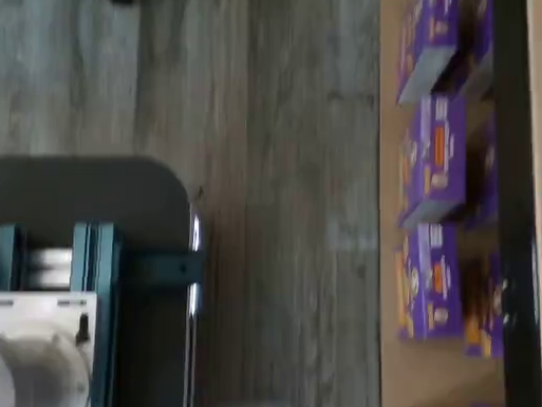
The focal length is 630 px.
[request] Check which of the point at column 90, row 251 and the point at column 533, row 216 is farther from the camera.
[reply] point at column 90, row 251
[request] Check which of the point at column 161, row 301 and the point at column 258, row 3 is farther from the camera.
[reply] point at column 258, row 3
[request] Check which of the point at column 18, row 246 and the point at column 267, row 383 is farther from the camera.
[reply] point at column 267, row 383
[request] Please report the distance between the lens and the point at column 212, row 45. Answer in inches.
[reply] 45.6
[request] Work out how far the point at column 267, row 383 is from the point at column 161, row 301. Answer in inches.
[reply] 14.2
